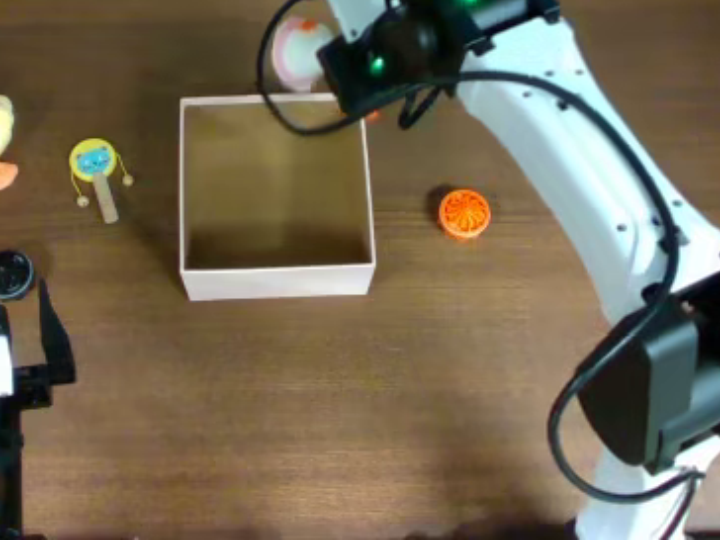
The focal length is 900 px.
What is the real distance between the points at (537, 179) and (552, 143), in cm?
3.7
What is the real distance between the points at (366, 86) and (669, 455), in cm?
34.8
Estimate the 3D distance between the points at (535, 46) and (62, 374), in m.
0.465
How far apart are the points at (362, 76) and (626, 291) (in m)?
0.309
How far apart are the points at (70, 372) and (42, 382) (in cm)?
4.7
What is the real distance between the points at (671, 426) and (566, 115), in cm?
17.8
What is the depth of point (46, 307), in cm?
74.5
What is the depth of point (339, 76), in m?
0.714
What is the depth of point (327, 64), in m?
0.712
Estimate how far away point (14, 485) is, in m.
0.671
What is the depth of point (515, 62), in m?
0.526
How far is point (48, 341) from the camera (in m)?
0.715
